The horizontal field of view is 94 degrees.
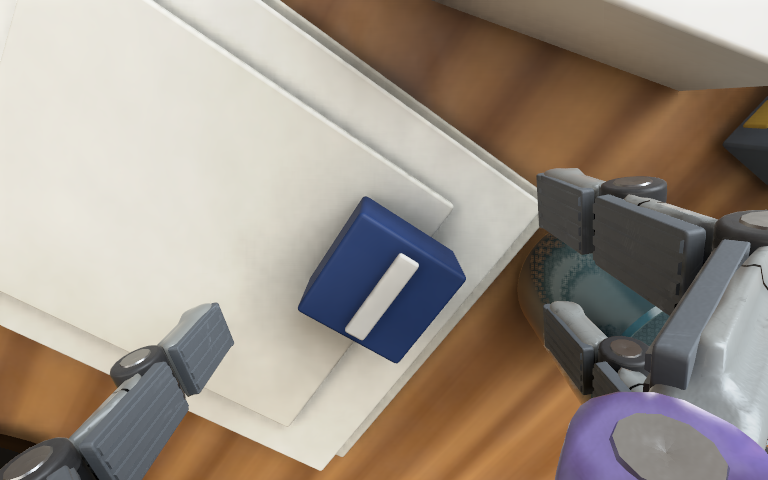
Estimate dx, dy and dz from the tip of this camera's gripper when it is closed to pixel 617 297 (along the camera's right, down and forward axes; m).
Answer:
(0.092, 0.000, -0.006)

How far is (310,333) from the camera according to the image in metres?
0.199

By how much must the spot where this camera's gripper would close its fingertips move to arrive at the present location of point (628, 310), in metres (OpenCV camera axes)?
(0.092, 0.004, -0.013)

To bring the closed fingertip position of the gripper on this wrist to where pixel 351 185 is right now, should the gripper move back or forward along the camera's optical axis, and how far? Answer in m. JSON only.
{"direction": "forward", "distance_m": 0.025}

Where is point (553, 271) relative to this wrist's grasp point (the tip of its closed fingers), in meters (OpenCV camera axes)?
(0.087, -0.006, 0.036)

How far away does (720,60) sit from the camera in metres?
0.132

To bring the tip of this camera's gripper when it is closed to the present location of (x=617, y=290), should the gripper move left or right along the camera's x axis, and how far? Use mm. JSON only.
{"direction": "right", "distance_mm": 94}

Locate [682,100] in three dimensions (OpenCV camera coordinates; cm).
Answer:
(15.5, -7.2, 18.6)

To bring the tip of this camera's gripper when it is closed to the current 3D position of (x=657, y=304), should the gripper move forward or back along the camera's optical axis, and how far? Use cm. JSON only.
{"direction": "back", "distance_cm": 6.7}

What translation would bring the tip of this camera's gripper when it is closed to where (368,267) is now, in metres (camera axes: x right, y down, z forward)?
(-0.005, -0.011, 0.005)

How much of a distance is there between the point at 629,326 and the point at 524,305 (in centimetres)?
8.2

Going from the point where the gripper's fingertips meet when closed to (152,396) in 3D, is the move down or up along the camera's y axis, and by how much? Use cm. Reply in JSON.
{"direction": "down", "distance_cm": 2.3}

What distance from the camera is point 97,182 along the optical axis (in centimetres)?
17.0

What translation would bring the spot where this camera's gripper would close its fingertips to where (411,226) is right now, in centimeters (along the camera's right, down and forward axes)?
(1.5, -2.9, 2.6)

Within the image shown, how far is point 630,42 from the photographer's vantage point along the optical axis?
143 millimetres

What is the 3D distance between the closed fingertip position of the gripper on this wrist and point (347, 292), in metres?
0.016

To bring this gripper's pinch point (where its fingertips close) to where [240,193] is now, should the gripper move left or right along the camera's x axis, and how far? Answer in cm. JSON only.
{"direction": "left", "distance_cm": 6.7}

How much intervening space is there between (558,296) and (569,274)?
0.038 feet

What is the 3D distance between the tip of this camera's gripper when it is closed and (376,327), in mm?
22
